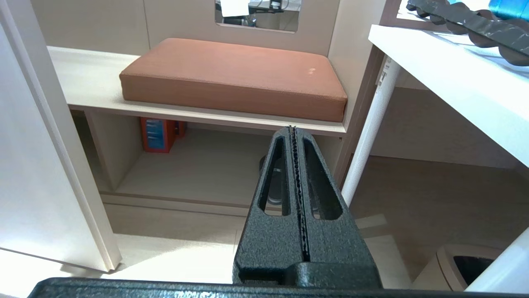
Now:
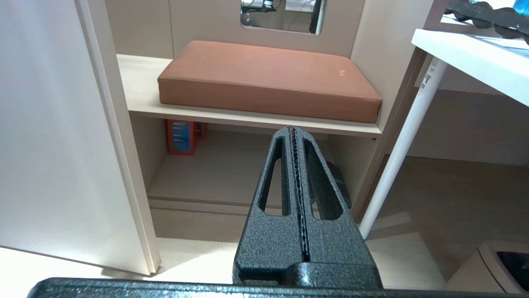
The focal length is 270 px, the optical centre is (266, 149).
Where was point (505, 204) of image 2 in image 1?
[488, 208]
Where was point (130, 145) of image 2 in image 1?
[74, 140]
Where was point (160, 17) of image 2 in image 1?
[135, 14]
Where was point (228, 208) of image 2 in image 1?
[197, 207]
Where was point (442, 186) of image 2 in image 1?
[423, 188]
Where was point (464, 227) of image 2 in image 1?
[441, 231]
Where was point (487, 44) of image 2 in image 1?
[440, 40]
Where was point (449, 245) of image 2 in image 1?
[423, 249]
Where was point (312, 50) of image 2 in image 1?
[289, 48]
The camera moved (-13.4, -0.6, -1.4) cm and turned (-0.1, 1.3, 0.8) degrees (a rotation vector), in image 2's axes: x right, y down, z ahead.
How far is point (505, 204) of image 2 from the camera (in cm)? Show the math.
Match in image 1: (488, 208)
Lens distortion: small
Without the rotation = (488, 208) rotated by (0.1, -1.3, -0.8) degrees = (479, 203)
Parallax in x = 479 - 505 = -26 px
Pixels from centre = 479 - 266 = 213 px
Depth = (focal length * move right - pixels from centre * move ahead) / parallax = (270 * (-13.4) - 213 * (-1.4)) / (-26) = (-3618 - (-298.2)) / (-26) = -3319.8 / (-26) = 127.7 cm
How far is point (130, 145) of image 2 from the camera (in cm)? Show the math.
Match in image 1: (74, 140)
Lens distortion: small
Without the rotation = (74, 140) rotated by (0.1, -1.3, -0.8) degrees = (65, 142)
Parallax in x = 65 - 130 = -65 px
Pixels from centre = 65 - 266 = -201 px
Depth = (focal length * move right - pixels from centre * move ahead) / parallax = (270 * (-13.4) - (-201) * (-1.4)) / (-65) = (-3618 - 281.4) / (-65) = -3899.4 / (-65) = 60.0 cm
